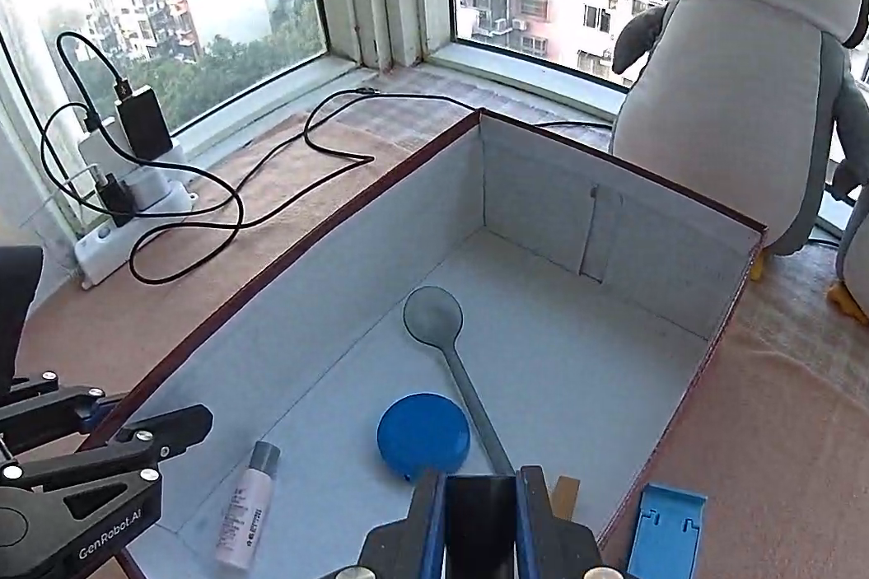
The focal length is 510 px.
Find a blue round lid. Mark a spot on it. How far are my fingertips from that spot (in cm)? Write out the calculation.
Where the fingertips would meet: pixel (483, 491), depth ≈ 12.9 cm
Blue round lid: pixel (423, 432), depth ≈ 26.7 cm
Forward = object depth − fingertip depth = 26.7 − 12.9 = 13.8 cm
Right of the fingertips ≈ -3.1 cm
Down from the fingertips ≈ 0.7 cm
Distance = √(forward² + right² + down²) = √(13.8² + (-3.1)² + 0.7²) = 14.2 cm
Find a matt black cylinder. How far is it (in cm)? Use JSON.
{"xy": [478, 502], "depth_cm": 11.2}
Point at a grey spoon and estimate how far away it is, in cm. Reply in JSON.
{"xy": [432, 313], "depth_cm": 32.1}
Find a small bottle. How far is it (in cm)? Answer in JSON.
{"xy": [245, 518], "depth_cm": 23.5}
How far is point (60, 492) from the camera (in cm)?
11.3
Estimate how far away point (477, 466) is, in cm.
27.1
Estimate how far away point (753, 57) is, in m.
0.256
